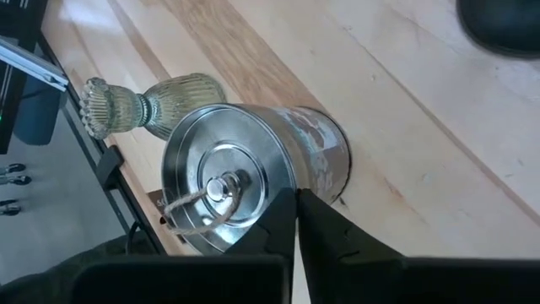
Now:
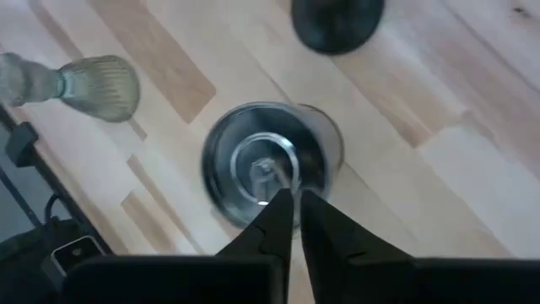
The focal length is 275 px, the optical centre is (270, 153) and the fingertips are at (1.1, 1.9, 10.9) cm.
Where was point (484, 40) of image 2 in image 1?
out of view
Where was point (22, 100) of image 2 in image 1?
[107, 131]
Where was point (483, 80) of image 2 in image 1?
out of view
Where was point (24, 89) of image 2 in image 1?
[109, 120]
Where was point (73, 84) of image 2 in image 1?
[158, 109]
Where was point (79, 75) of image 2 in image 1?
[164, 99]
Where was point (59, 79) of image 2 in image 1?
[144, 105]
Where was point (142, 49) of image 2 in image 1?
[233, 63]
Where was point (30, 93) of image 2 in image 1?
[115, 124]
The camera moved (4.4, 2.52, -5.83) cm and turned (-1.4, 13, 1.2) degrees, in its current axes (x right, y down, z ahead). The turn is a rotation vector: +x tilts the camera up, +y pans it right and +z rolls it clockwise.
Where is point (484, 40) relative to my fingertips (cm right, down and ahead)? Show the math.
Same point in image 1: out of view, so can't triangulate
Depth by eye ≈ 17.7 cm
Right of the camera ≈ 14.0 cm
Down from the camera ≈ -7.4 cm
From the fingertips = (right, down, depth) − fingertips = (14.0, -7.4, 17.7) − (1.1, 1.9, 10.9) = (12.9, -9.3, 6.8) cm
Between the fingers? no
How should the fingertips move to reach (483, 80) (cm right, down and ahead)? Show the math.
Same point in image 1: out of view, so can't triangulate
Depth by eye ≈ 18.0 cm
Right of the camera ≈ 14.1 cm
Down from the camera ≈ -4.9 cm
From the fingertips = (right, down, depth) − fingertips = (14.1, -4.9, 18.0) − (1.1, 1.9, 10.9) = (13.0, -6.8, 7.1) cm
Between the fingers? no
